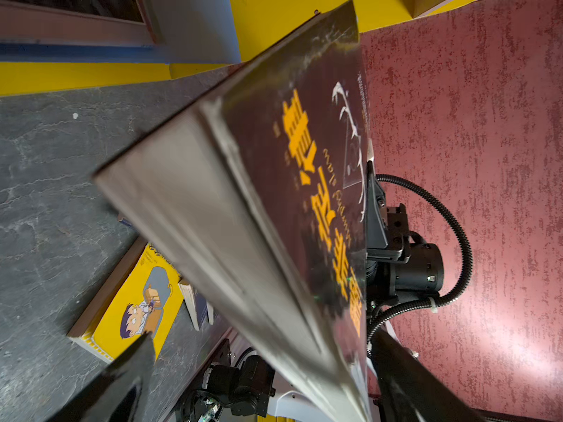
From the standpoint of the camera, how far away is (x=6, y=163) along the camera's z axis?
0.650 feet

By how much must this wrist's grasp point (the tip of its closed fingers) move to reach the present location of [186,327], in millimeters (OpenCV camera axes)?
(-177, 160, 354)

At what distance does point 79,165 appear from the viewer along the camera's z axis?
262 mm

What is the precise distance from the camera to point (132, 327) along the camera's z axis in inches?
12.00

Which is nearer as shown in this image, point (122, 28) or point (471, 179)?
point (122, 28)

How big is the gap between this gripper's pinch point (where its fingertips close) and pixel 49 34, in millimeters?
177

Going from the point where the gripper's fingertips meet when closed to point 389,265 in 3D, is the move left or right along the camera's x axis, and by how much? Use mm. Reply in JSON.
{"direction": "right", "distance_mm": 137}

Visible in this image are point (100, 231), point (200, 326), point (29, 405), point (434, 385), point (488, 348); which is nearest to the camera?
point (434, 385)

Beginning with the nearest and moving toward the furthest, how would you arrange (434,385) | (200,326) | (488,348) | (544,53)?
1. (434,385)
2. (200,326)
3. (544,53)
4. (488,348)

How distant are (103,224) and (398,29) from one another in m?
0.79

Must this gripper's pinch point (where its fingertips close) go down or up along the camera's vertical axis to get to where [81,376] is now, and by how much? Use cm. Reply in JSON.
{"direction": "down", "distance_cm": 12.8}

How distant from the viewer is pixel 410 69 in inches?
25.51

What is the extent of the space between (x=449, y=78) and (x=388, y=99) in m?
0.14

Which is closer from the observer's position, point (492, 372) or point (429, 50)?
point (429, 50)

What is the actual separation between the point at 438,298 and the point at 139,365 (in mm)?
322

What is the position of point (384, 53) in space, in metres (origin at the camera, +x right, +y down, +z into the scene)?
(0.271, -0.395, 0.657)

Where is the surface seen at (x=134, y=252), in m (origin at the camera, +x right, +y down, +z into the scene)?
(-0.209, 0.055, 0.323)

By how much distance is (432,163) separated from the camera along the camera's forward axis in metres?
0.66

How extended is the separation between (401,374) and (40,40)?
207 mm

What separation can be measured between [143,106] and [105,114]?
3.02 inches

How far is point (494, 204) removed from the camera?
0.64m

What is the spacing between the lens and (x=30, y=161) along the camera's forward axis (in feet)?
0.71

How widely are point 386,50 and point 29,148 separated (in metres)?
0.77

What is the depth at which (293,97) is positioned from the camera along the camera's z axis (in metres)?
0.07

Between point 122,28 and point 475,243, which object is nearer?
point 122,28

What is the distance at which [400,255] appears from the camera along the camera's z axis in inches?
9.51

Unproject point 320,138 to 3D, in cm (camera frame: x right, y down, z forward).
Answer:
(1.4, -2.5, 9.1)
